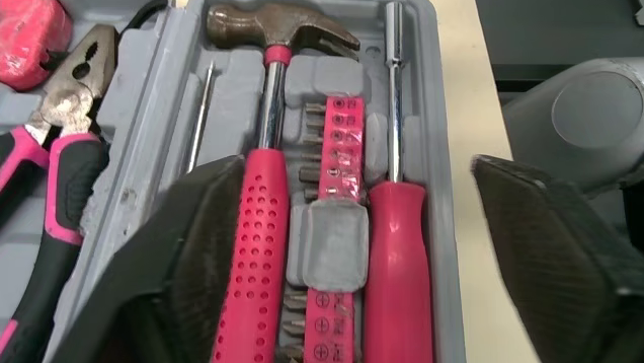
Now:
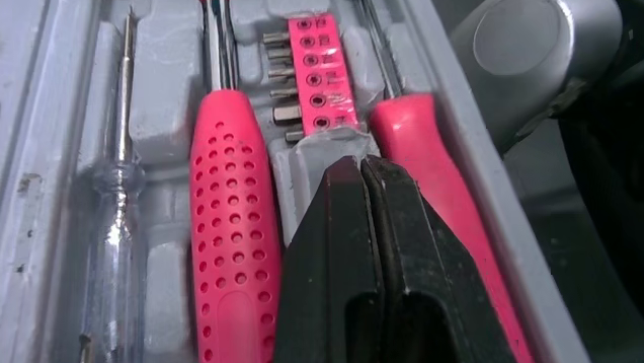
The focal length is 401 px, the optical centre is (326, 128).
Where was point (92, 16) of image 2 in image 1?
[184, 70]
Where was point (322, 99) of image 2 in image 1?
[337, 171]
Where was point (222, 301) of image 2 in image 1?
[235, 307]
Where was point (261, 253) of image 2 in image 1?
[267, 280]
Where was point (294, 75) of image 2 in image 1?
[321, 144]
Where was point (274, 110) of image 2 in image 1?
[301, 171]
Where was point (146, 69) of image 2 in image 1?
[215, 120]
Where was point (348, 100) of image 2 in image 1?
[356, 177]
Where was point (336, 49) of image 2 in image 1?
[358, 130]
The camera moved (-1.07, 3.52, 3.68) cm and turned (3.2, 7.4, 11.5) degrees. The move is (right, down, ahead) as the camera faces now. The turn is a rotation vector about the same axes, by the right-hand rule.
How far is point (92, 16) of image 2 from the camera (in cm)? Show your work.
Match in image 1: (184, 70)
Lens distortion: small
Without the rotation = (184, 70) rotated by (-3.2, -7.4, -11.5) degrees = (117, 126)
Parallax in y = 126 - 16 = 110 px
Pixels from centre = 126 - 128 = -2 px
Depth = (focal length · move down - pixels from centre · move ahead) / parallax = (401 · 3.52 - (-2) · 3.68) / 110 = (1411.52 - (-7.36)) / 110 = 1418.88 / 110 = 12.9 cm
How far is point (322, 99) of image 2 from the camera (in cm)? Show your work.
Match in image 1: (337, 171)
Lens distortion: small
Without the rotation = (337, 171) rotated by (-3.2, -7.4, -11.5) degrees = (296, 196)
Parallax in y = 196 - 99 = 97 px
Pixels from centre = 196 - 128 = 68 px
Depth = (focal length · move down - pixels from centre · move ahead) / parallax = (401 · 3.52 - 68 · 3.68) / 97 = (1411.52 - 250.24) / 97 = 1161.28 / 97 = 12.0 cm
